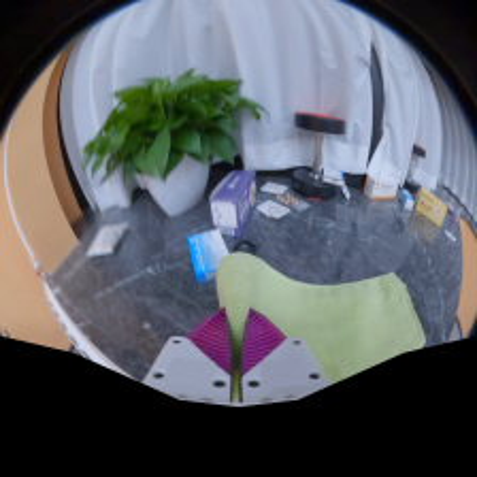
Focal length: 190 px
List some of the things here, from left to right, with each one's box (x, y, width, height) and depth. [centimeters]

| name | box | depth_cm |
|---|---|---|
| potted green plant | [85, 70, 179, 147] | 28.5 |
| white packet | [87, 224, 41, 34] | 42.6 |
| blue and white box | [187, 230, 41, 53] | 37.2 |
| purple box | [209, 170, 47, 66] | 37.7 |
| white packet | [256, 200, 36, 19] | 50.2 |
| white packet | [260, 181, 27, 13] | 60.0 |
| black round lamp | [292, 113, 53, 87] | 53.5 |

